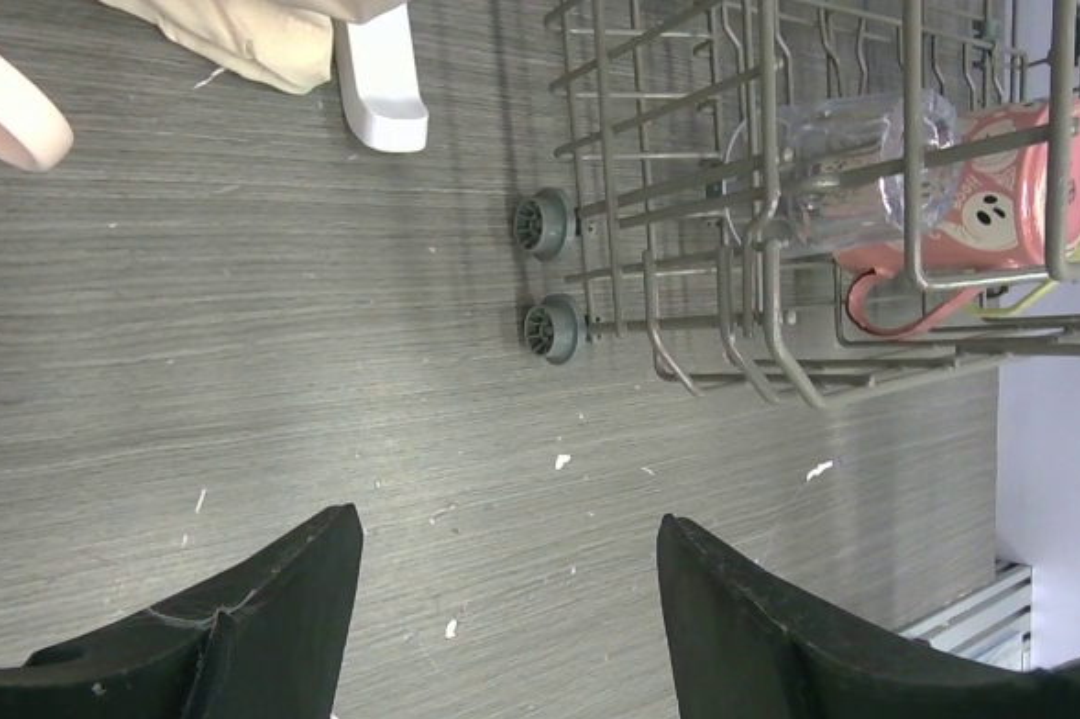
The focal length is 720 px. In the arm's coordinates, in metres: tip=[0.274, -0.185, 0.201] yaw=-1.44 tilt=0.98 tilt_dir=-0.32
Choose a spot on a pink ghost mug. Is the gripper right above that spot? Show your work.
Pink ghost mug: at (991, 228)
Where the gripper would land: (270, 467)
Offset right in the image ≈ 0.324 m
Offset up in the image ≈ 0.123 m
Image right, in the arm's axes = (cos(yaw), sin(yaw)) = (cos(-1.44), sin(-1.44)) = (0.130, -0.991)
Image up, in the arm's axes = (-sin(yaw), cos(yaw)) = (0.991, 0.130)
Move = offset right · image right + offset up · image up = 0.324 · (0.130, -0.991) + 0.123 · (0.991, 0.130) = (0.164, -0.305) m
Target = tip + move = (0.274, -0.185) + (0.164, -0.305) = (0.438, -0.490) m
Distance to move = √(0.164² + (-0.305)²) = 0.346 m
Lined up (within 0.02 m)? 0.346 ≥ 0.02, so no
